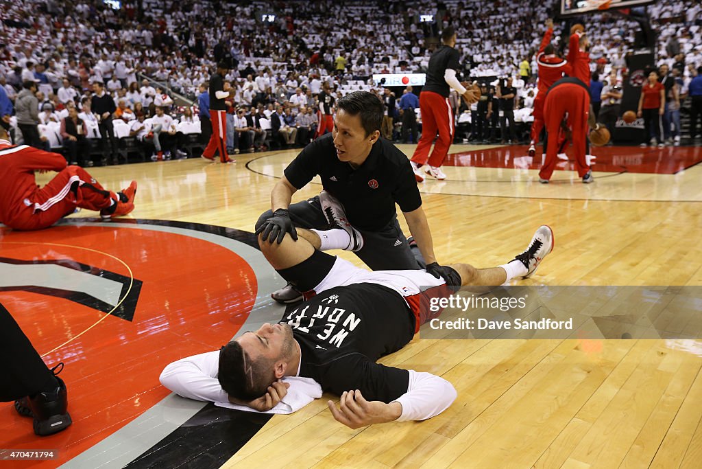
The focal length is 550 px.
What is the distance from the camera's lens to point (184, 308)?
123 inches

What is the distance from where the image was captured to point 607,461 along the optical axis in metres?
1.69

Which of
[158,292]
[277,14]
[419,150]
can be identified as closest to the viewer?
[158,292]

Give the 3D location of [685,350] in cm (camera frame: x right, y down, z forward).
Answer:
(147, 51, 242)

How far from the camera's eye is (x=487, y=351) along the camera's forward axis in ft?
8.32

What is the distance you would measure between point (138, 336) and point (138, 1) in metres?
22.0

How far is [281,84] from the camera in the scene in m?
17.8

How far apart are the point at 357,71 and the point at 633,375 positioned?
2187cm

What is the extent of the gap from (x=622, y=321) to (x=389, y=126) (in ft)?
44.4

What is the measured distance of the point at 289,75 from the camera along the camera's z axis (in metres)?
19.3

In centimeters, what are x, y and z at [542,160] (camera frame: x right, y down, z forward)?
(332, -128, 957)

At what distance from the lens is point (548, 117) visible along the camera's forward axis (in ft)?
21.6

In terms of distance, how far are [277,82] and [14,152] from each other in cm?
1435

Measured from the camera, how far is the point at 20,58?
45.9ft

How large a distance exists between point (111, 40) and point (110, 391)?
17.7m

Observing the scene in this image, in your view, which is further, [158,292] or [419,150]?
[419,150]

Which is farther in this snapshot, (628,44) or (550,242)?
(628,44)

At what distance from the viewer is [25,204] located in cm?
494

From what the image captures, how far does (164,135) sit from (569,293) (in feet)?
36.3

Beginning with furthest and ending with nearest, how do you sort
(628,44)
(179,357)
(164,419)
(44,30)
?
(628,44), (44,30), (179,357), (164,419)

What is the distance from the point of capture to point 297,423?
1994mm

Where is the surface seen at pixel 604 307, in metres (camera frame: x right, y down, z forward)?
(1.33, 0.38, 2.89)

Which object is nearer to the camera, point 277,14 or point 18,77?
point 18,77
